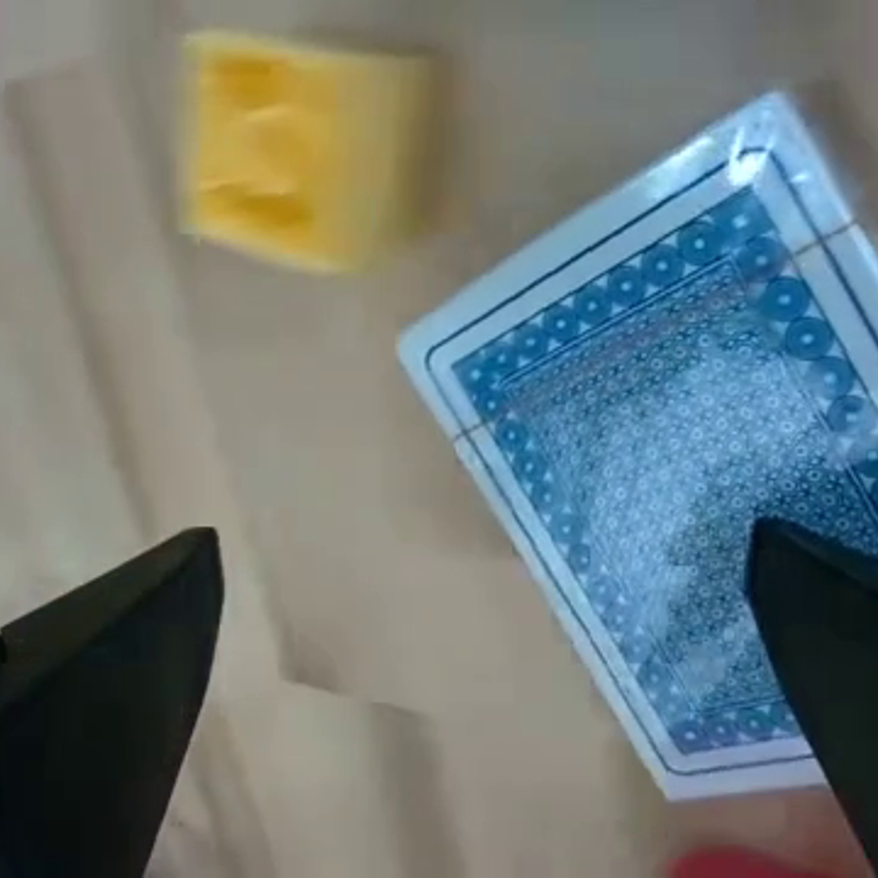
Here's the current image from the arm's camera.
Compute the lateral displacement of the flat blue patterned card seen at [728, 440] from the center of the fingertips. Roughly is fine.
right 3 centimetres
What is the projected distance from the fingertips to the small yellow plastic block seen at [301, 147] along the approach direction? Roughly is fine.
approx. 4 centimetres
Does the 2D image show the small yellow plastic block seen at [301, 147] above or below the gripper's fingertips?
above
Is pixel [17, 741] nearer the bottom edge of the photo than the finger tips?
yes
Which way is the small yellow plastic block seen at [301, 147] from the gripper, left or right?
left
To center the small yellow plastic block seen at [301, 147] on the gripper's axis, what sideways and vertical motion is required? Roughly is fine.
left 3 centimetres, up 5 centimetres
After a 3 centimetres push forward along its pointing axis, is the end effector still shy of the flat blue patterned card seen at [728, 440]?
no
